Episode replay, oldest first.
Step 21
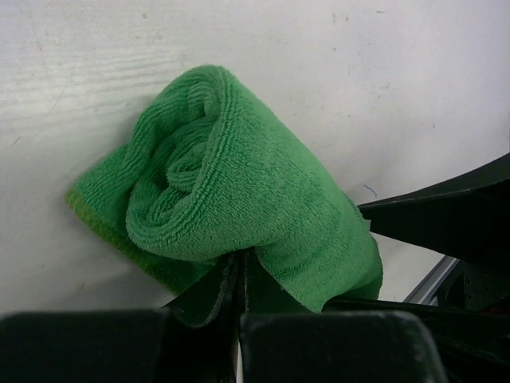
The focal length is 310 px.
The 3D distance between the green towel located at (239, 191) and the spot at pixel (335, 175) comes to 142mm.
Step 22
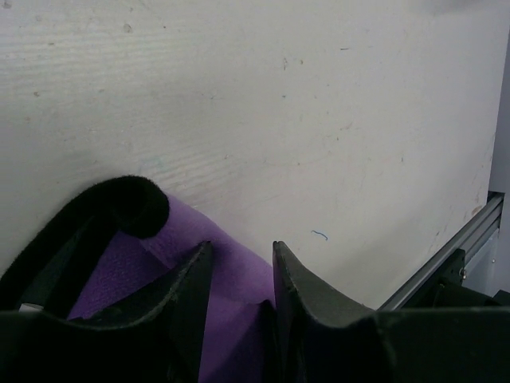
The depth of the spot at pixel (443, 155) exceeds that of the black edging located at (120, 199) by 245mm.
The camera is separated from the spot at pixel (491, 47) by 420mm.
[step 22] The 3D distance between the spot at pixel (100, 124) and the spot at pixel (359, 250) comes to 249mm.
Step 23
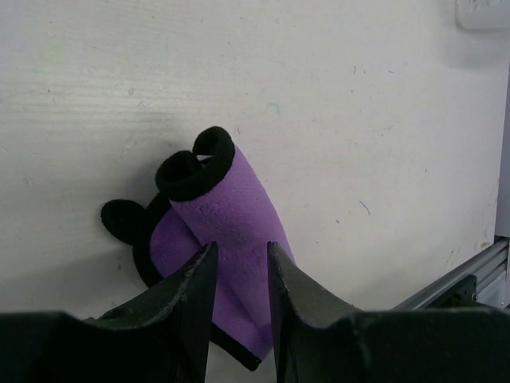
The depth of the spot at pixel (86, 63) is 155mm.
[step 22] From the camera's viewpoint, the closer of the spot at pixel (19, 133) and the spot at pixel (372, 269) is the spot at pixel (19, 133).
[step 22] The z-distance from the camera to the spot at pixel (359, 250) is 301mm.
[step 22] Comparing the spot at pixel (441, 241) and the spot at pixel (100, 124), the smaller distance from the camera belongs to the spot at pixel (100, 124).
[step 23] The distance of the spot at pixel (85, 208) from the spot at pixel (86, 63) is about 74mm.
